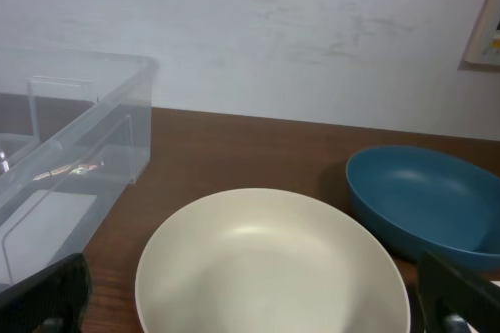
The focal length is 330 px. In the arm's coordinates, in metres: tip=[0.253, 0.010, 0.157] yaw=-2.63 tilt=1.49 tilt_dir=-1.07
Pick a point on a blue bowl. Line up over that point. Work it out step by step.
Blue bowl: at (434, 204)
Going straight down, the gripper lands: below the image
Error right in the image ≈ 0.255 m
Error up in the image ≈ 0.267 m
Image right, in the arm's axes = (cos(yaw), sin(yaw)) = (cos(-2.63), sin(-2.63)) = (-0.872, -0.490)
Image up, in the arm's axes = (-sin(yaw), cos(yaw)) = (0.490, -0.872)
Move = error right × image right + error up × image up = 0.255 × (-0.872, -0.490) + 0.267 × (0.490, -0.872) = (-0.092, -0.358) m
Target = tip + move = (0.253, 0.010) + (-0.092, -0.358) = (0.161, -0.348) m
Distance to move = √((-0.092)² + (-0.358)²) = 0.370 m
Lined up to begin with (within 0.02 m)? 0.370 ≥ 0.02, so no
